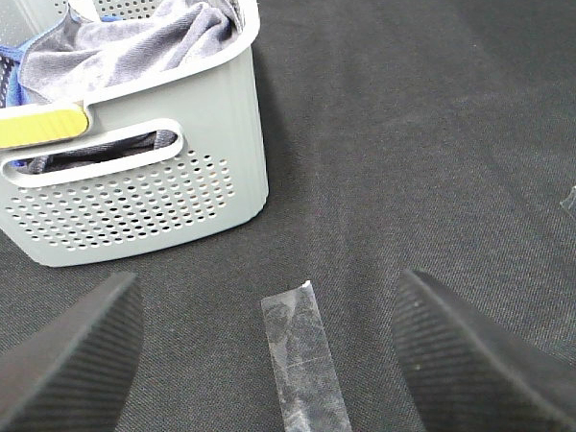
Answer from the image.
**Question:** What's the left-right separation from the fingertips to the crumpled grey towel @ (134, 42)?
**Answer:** 0.116 m to the left.

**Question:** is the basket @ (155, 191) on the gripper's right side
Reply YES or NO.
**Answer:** NO.

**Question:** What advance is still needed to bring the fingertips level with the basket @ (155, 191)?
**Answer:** 0.231 m.

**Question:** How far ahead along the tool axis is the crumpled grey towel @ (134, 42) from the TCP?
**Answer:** 0.354 m.

